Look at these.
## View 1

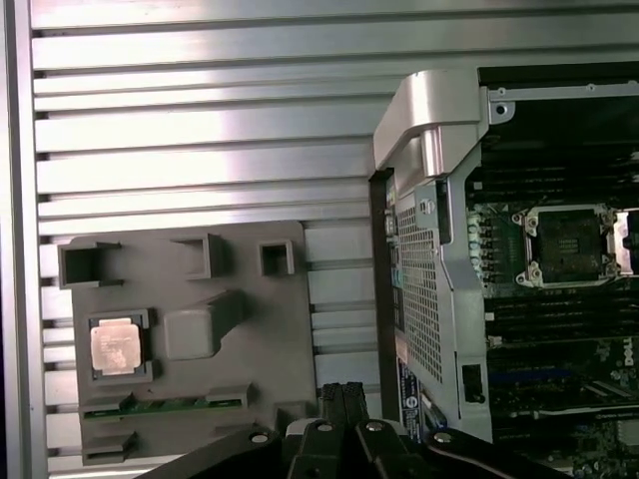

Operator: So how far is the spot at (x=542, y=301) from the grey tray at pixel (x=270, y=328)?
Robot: About 25.1 centimeters.
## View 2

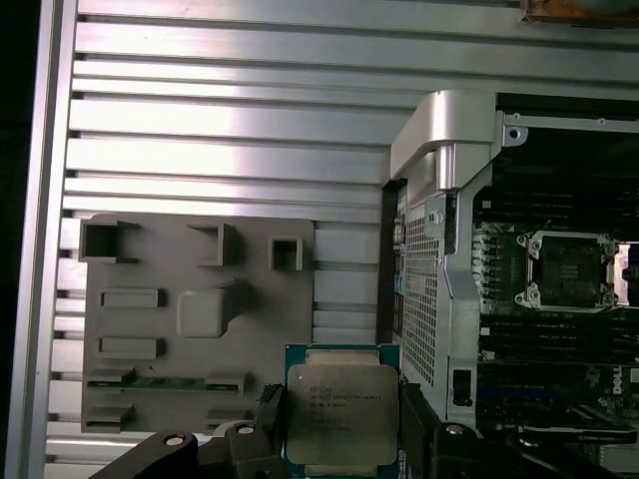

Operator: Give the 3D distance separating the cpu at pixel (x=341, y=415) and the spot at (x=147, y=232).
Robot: About 30.1 centimeters.
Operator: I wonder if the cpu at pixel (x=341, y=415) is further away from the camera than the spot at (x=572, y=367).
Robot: No.
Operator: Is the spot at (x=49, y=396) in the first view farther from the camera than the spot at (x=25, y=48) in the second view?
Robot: No.
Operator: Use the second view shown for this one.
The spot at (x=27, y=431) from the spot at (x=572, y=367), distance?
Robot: About 52.7 centimeters.
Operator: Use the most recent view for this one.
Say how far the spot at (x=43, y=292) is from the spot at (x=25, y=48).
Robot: About 125.7 centimeters.
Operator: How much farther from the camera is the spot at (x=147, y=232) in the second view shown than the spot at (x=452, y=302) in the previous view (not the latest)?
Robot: 17.7 centimeters.
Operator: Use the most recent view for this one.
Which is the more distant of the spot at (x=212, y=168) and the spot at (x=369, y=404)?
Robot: The spot at (x=212, y=168).
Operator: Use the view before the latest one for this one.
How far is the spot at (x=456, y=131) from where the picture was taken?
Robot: About 21.2 centimeters.
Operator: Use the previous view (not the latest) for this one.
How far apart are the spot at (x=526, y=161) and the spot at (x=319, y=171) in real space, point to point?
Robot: About 19.0 centimeters.
